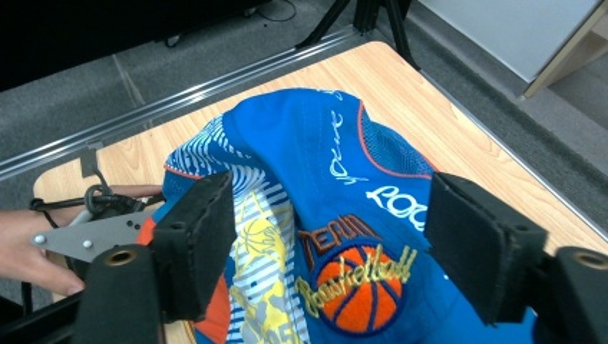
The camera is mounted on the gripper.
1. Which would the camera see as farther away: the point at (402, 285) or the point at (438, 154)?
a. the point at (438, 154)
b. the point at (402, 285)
a
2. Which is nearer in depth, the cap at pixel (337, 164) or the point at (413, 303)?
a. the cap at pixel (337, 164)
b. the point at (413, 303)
b
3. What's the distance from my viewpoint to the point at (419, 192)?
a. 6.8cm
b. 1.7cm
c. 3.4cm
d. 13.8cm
d
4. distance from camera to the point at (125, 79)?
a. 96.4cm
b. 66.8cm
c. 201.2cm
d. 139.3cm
d
